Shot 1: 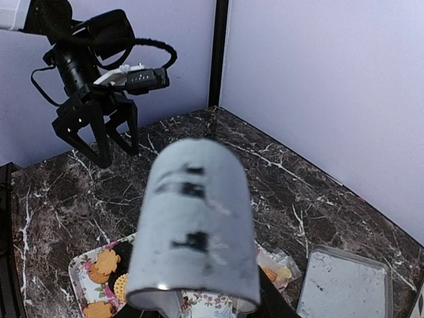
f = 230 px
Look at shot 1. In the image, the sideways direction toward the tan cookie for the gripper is left.
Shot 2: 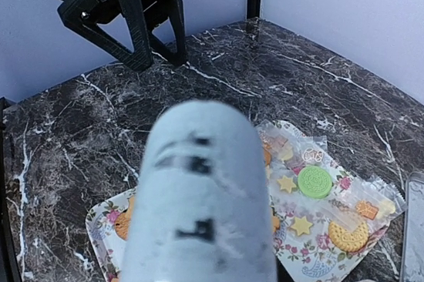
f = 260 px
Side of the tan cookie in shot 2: right.
